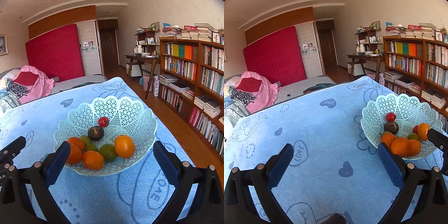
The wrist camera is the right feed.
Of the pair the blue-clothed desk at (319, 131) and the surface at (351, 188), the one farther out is the blue-clothed desk at (319, 131).
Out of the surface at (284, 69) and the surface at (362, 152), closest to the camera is the surface at (362, 152).
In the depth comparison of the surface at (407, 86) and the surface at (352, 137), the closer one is the surface at (352, 137).
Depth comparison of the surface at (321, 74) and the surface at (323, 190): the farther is the surface at (321, 74).
